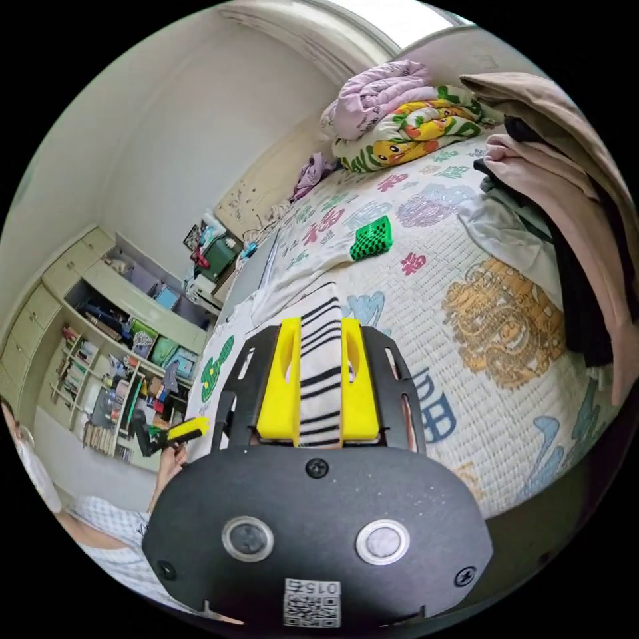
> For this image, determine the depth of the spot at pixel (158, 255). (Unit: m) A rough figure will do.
2.32 m
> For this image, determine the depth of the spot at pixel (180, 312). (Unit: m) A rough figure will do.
2.91 m
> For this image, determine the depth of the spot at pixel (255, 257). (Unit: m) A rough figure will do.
1.58 m
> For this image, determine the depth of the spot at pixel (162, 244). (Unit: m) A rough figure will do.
2.22 m
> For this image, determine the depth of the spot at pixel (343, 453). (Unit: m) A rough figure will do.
0.05 m
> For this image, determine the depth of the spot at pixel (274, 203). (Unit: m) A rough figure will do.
2.04 m
